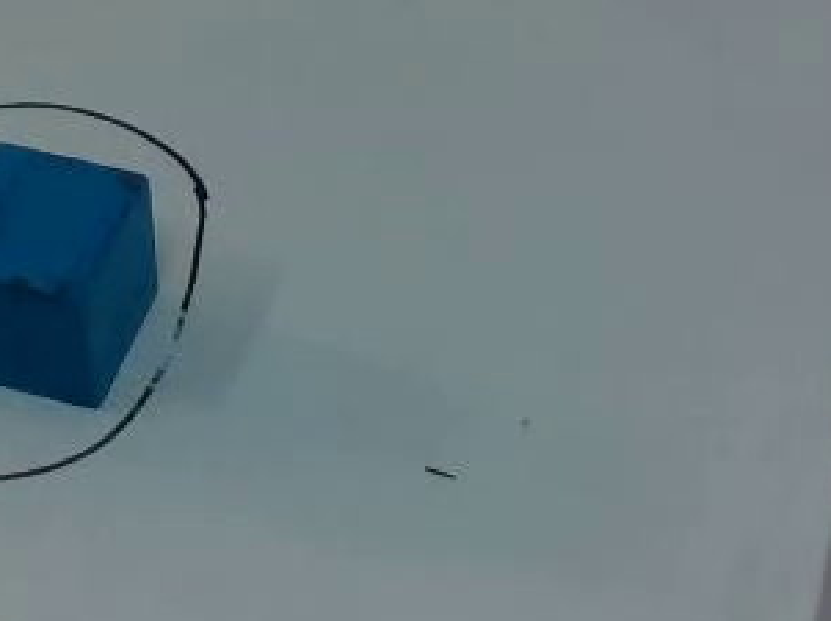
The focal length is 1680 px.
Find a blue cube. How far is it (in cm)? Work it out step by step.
Pixel: (42, 258)
Edge pixels: (11, 388), (68, 157)
Size in pixels = √((68 - 11)² + (388 - 157)²) = 238 px
Actual size ≈ 6.8 cm
Distance = focal length × actual size / size in pixels = 1680 × 6.8 / 238 = 48.0 cm
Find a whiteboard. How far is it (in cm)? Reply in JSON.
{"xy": [478, 506], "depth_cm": 46.0}
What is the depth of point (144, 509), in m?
0.462
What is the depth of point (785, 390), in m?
0.486
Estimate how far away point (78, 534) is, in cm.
45.7
